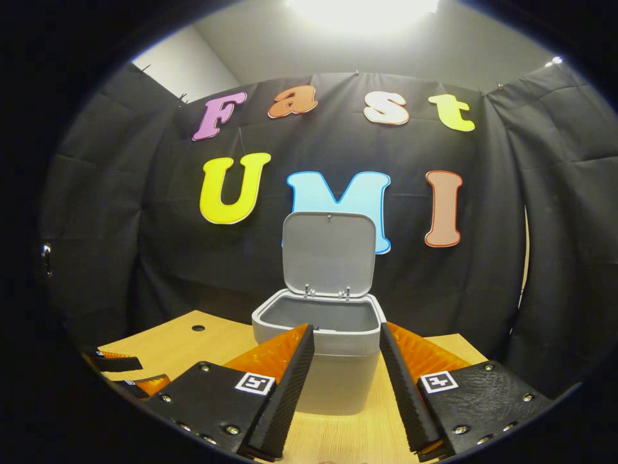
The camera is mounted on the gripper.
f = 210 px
Does the point at [420, 195] fall at a range of less than 30 centimeters from the camera?
1) No
2) Yes
-> 1
Please identify which of the point at [405, 104] and the point at [483, 144] is nearest the camera.
1) the point at [405, 104]
2) the point at [483, 144]
-> 2
between the point at [214, 174] and the point at [253, 374] which is further from camera
1) the point at [214, 174]
2) the point at [253, 374]
-> 1
Of the point at [218, 249] and the point at [445, 212], which is a longer way from the camera?
1) the point at [218, 249]
2) the point at [445, 212]
-> 1
How distant is the point at [218, 249] from the point at [483, 144]?
1) 276.2 centimeters
2) 178.6 centimeters
3) 115.6 centimeters
-> 3
